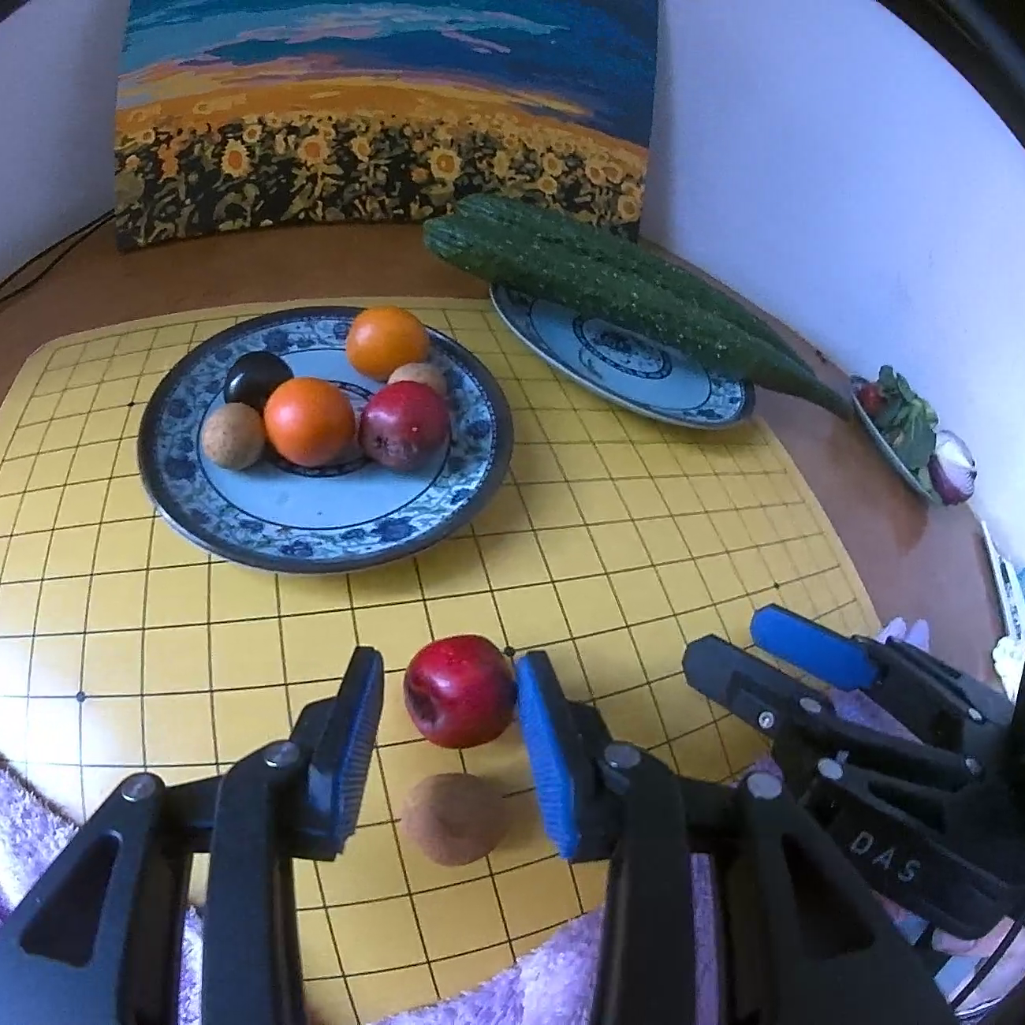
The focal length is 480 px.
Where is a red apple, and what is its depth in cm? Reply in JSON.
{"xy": [458, 698], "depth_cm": 10.5}
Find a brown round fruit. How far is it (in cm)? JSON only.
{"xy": [452, 819], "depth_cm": 10.0}
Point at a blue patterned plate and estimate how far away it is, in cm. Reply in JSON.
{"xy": [316, 520], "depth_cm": 16.0}
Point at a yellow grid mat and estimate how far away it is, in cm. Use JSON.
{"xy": [624, 553], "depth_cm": 18.2}
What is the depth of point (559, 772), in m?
0.075
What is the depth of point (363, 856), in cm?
10.9
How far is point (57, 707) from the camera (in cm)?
10.9
